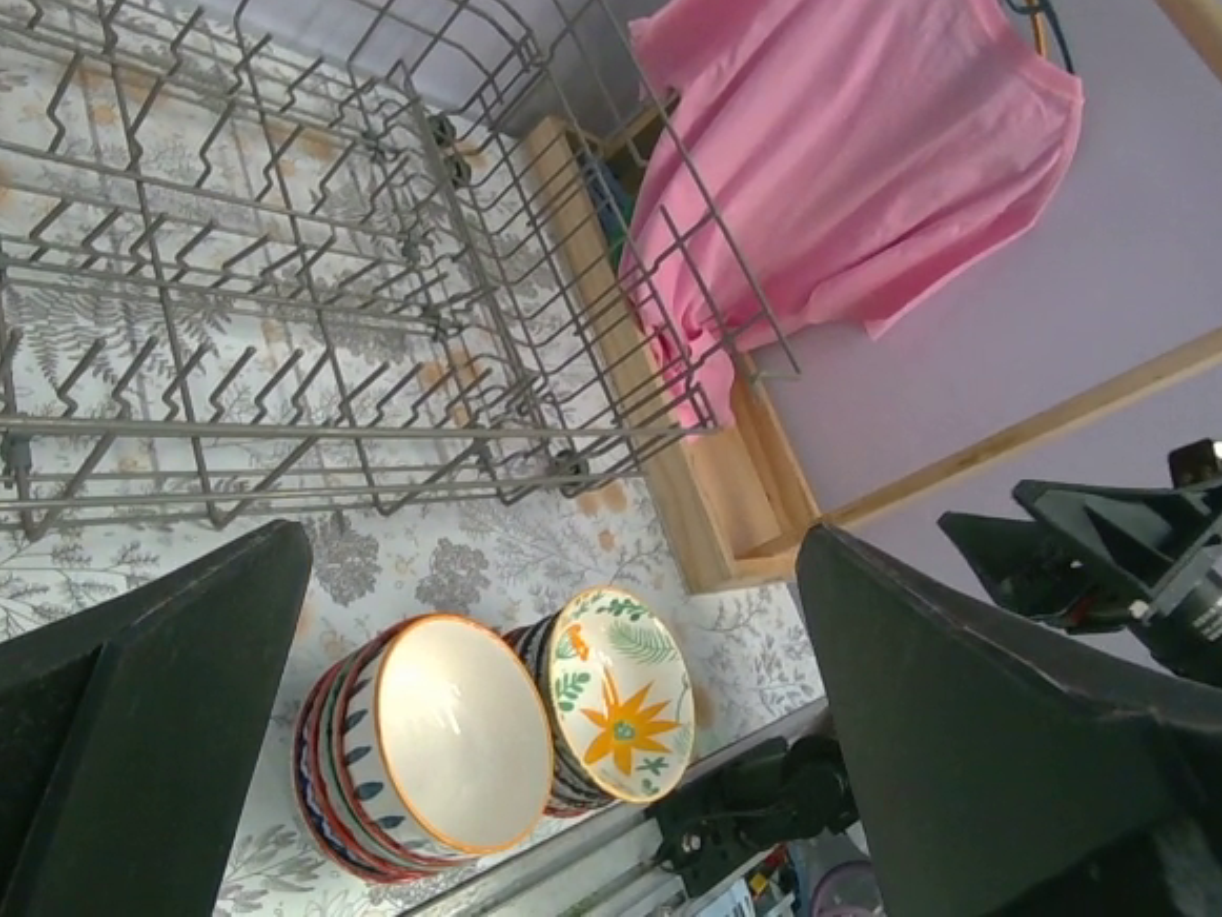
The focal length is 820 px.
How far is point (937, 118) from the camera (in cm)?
78.7
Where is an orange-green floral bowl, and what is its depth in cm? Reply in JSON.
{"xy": [621, 705], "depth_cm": 52.5}
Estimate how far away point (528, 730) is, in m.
0.424
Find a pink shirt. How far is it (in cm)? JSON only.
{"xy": [880, 133], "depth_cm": 80.9}
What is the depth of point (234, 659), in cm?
11.6
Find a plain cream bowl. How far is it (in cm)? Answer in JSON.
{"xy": [449, 747], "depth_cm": 40.3}
